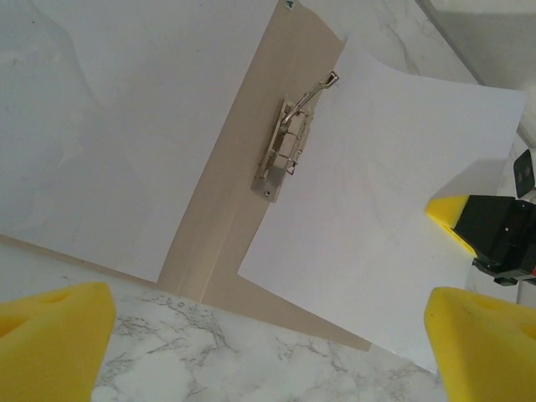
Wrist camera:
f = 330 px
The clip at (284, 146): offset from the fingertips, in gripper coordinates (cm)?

right 1.1 centimetres, down 3.5 centimetres and forward 22.2 centimetres

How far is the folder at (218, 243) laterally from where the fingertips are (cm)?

left 4.5 centimetres

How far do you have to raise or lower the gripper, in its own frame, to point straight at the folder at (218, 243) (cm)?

down 9.6 centimetres

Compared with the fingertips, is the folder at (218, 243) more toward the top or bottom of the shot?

top

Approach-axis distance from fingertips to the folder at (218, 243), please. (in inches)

roughly 6.1 inches

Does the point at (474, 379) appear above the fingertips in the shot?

no

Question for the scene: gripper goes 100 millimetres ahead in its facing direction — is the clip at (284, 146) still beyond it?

yes

